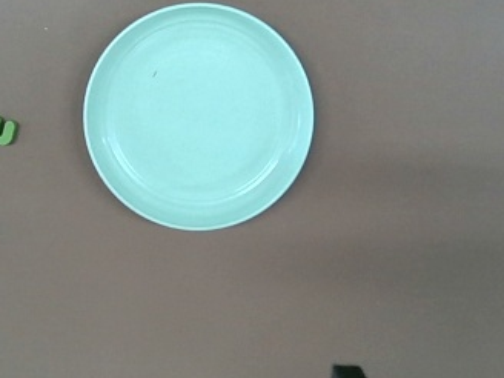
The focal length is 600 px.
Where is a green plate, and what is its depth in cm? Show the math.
Position in the image: (197, 114)
Edges: (82, 117), (314, 117)
Span in pixels = 314 - 82 = 232 px
Actual span ≈ 20.0 cm
Distance from the camera = focal length × actual span / span in pixels = 600 × 20.0 / 232 = 51.7 cm
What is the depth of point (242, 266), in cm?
57.2
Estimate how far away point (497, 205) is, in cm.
55.7
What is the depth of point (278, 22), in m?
0.520
